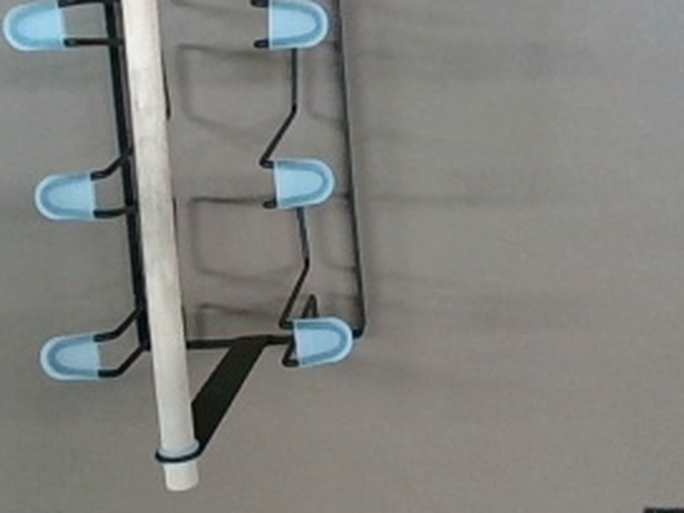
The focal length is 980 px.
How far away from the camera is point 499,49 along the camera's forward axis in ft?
1.757

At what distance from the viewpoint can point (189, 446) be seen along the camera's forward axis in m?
0.413

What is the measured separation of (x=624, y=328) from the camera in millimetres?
565

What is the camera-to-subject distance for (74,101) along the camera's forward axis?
564 mm

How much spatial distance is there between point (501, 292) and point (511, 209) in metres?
0.049

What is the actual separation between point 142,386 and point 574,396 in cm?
25.6

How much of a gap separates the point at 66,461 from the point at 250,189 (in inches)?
7.94

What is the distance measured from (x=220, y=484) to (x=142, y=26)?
32.4cm

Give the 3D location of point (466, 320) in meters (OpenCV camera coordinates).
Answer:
(0.073, 0.037, 0.573)

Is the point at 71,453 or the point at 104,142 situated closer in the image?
the point at 104,142

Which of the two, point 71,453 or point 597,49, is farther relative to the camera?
point 71,453

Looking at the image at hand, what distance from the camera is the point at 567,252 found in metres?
0.558

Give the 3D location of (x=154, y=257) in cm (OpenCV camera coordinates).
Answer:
(-7.4, 0.0, 39.8)

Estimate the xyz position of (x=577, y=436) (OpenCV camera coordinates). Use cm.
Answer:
(14.0, 10.6, 58.3)

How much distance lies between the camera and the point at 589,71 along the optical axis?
1.751 ft

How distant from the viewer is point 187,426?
41.4cm

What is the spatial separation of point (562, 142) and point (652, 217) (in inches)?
2.70

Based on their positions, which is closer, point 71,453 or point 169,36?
point 169,36

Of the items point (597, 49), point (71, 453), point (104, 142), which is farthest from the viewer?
point (71, 453)

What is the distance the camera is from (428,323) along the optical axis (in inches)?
22.64

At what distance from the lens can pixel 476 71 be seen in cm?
54.0

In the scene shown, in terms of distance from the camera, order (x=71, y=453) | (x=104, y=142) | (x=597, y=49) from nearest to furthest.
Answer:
(x=597, y=49)
(x=104, y=142)
(x=71, y=453)

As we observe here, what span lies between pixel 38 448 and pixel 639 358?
0.363 m
